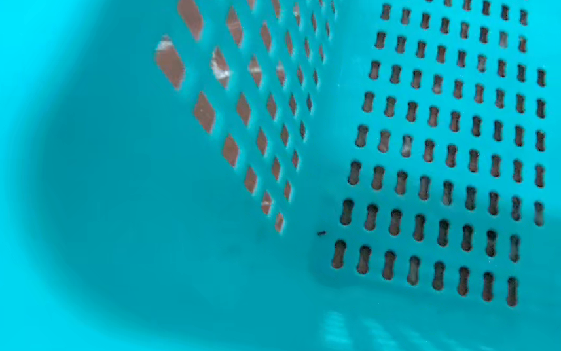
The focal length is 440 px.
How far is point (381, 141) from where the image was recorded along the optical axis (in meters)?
0.164

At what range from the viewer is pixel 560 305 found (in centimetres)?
13.5

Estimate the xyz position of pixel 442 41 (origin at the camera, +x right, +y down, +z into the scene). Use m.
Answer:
(0.068, -0.052, 0.179)

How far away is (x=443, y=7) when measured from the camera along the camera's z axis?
186 millimetres

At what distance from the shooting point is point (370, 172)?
0.515 feet

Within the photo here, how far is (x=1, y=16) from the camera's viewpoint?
60mm

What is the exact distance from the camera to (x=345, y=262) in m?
0.145

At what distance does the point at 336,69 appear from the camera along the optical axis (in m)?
0.175

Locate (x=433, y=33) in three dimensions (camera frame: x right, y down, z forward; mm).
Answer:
(65, -56, 181)

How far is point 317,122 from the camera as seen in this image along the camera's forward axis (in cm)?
16.4

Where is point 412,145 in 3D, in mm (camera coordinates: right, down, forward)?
(50, -10, 162)

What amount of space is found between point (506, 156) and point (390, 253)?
0.059 m

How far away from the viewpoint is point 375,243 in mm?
147
